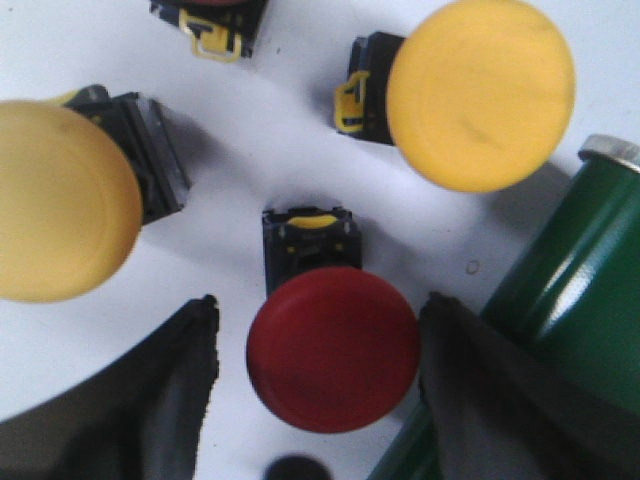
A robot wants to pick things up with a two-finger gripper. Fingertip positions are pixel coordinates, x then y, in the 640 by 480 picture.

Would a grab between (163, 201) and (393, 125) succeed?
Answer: No

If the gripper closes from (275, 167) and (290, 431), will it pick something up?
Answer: Yes

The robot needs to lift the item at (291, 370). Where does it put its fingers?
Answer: [[208, 335], [424, 273]]

